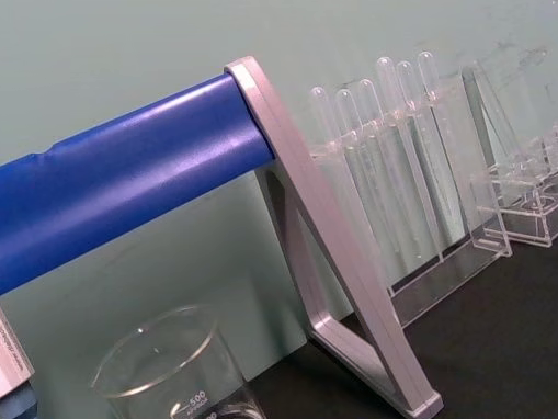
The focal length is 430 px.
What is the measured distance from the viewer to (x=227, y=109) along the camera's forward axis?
0.303 m

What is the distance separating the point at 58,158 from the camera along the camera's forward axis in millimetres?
274

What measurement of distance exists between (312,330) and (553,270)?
25.7 cm

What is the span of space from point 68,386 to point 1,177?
0.252 meters

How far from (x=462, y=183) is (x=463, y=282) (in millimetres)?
127

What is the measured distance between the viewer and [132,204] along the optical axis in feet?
0.936

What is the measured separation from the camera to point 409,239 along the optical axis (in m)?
0.529

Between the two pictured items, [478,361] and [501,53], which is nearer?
[478,361]

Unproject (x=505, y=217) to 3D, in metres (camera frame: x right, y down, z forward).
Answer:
(0.291, 0.010, 0.549)

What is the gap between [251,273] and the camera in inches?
18.95

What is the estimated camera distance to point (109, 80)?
1.340 feet

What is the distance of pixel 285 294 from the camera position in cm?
50.0

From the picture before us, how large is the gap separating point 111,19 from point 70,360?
32.9cm

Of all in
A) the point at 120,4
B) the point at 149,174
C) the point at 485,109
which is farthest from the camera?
the point at 485,109

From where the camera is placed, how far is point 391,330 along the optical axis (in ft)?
1.147

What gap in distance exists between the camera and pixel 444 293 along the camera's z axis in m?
0.489

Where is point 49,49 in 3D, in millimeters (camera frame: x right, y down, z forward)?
(-210, -146, 387)

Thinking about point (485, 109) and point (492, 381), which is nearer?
point (492, 381)

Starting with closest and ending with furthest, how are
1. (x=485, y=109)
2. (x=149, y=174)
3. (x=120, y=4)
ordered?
(x=149, y=174), (x=120, y=4), (x=485, y=109)

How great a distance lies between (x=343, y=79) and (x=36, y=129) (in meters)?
0.327

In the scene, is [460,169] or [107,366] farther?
[460,169]

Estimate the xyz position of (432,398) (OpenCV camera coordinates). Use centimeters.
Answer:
(12.7, 15.6, 36.5)

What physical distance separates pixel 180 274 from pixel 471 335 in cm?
29.3
